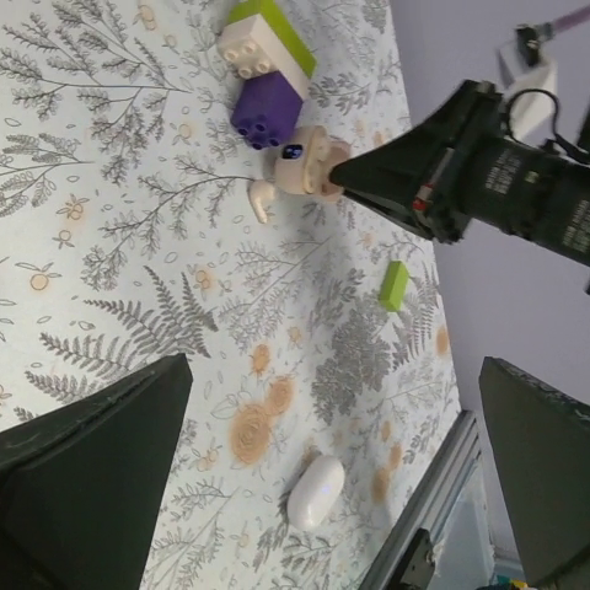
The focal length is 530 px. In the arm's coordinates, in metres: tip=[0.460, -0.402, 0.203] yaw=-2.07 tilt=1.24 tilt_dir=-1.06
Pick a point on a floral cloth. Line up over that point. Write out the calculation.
Floral cloth: at (48, 251)
Going straight down, the gripper lands at: (5, 351)
Offset right in the picture ≈ 0.018 m
Offset up in the picture ≈ 0.050 m
Picture right, in the arm's axes = (cos(yaw), sin(yaw)) = (cos(-2.07), sin(-2.07)) = (-0.479, -0.878)
Picture up, in the arm's axes = (-sin(yaw), cos(yaw)) = (0.878, -0.479)
Move = offset right × picture right + offset up × picture up = 0.018 × (-0.479, -0.878) + 0.050 × (0.878, -0.479) = (0.035, -0.040) m
New position = tip + move = (0.460, -0.402) + (0.035, -0.040) = (0.495, -0.442) m
Length of the move = √(0.035² + (-0.040)²) = 0.053 m
Lined up to begin with (within 0.02 m)? 0.053 ≥ 0.02, so no
